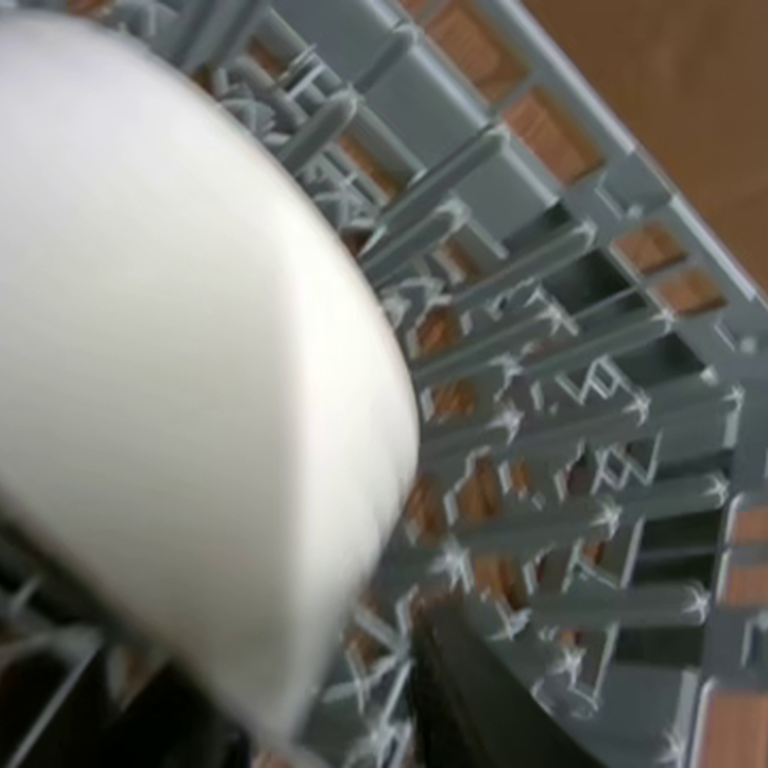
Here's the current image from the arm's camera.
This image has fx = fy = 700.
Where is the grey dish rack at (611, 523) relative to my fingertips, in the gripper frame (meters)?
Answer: right: 0.093 m; down: 0.070 m; forward: 0.121 m
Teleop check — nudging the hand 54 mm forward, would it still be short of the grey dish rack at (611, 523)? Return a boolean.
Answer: true
